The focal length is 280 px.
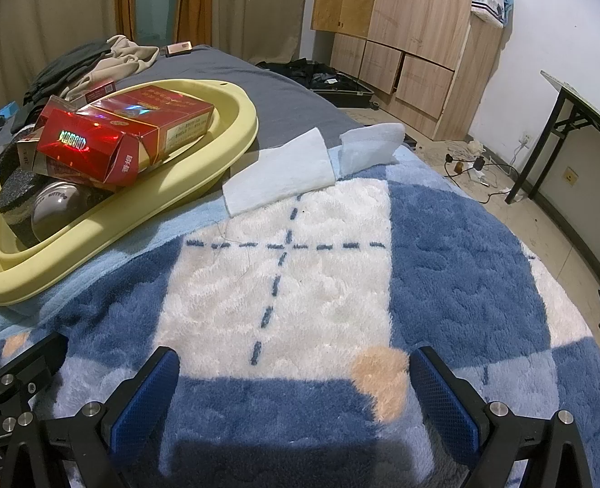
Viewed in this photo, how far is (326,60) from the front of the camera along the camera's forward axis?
1996mm

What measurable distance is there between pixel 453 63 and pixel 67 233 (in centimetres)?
182.7

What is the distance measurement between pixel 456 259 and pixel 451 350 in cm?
6.3

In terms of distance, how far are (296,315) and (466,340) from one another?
0.304 feet

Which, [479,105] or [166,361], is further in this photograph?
[479,105]

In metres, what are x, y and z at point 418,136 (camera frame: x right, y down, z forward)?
(0.721, -0.664, 1.554)

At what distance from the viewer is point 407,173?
0.220m

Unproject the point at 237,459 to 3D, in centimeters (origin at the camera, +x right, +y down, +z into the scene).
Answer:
(-2.4, 8.5, 8.8)

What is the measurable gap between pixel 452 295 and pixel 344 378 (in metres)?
0.081

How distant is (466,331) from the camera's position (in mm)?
131

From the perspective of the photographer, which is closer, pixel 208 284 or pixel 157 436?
pixel 157 436

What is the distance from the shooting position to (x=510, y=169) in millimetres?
1478

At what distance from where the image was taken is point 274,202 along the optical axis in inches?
7.21

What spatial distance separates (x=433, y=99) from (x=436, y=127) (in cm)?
17.9

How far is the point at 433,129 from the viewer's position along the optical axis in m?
1.526

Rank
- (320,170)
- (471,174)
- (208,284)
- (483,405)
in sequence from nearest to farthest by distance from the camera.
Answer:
(483,405), (208,284), (320,170), (471,174)

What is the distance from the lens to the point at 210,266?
151 mm

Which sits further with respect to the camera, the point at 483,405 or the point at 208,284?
the point at 208,284

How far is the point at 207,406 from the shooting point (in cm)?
10.2

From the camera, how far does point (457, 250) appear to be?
0.167 meters

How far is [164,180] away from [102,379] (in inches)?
4.69

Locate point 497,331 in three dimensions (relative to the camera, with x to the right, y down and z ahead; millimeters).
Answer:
(113, 46, 128)

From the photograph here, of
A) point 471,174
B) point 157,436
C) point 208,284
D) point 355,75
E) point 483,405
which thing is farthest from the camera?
point 355,75
